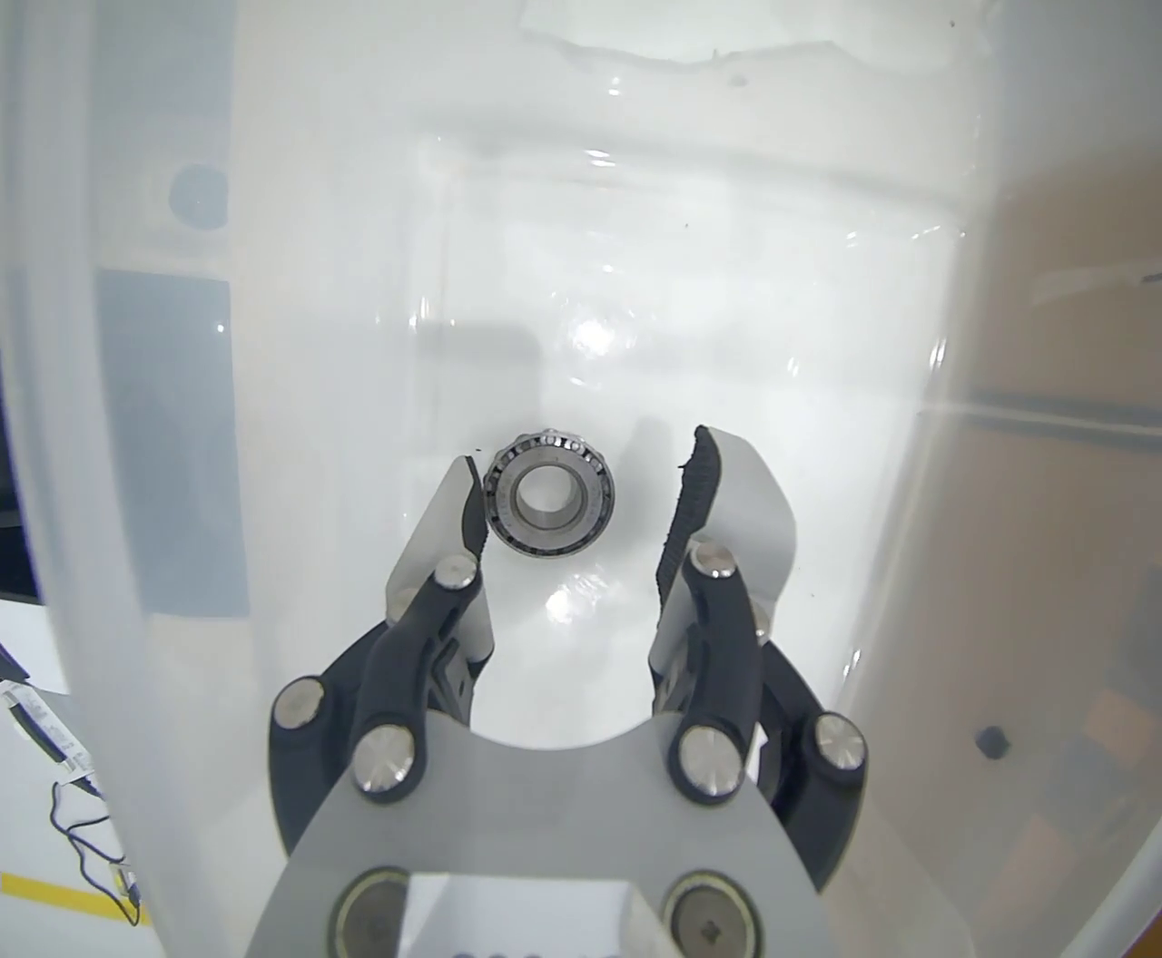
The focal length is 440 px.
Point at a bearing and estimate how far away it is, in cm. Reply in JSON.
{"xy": [549, 503], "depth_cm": 14.1}
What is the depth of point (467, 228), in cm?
12.3
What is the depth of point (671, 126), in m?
0.12
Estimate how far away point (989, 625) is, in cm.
11.8
